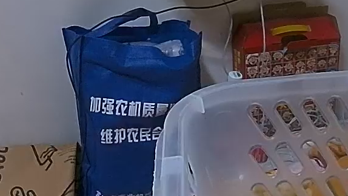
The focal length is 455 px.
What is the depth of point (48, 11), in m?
0.874
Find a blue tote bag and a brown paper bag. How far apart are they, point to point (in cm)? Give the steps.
Blue tote bag: pixel (131, 108), depth: about 84.6 cm
Brown paper bag: pixel (7, 190), depth: about 89.2 cm
Gap across the image: about 31.3 cm
Depth gap = 89.2 - 84.6 = 4.6 cm
Total distance = sqrt(gap across the image^2 + depth gap^2) = sqrt(31.3^2 + 4.6^2) = 31.6 cm
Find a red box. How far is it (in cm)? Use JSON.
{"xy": [286, 50], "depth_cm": 99.8}
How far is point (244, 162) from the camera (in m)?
0.264
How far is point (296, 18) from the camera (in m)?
1.015
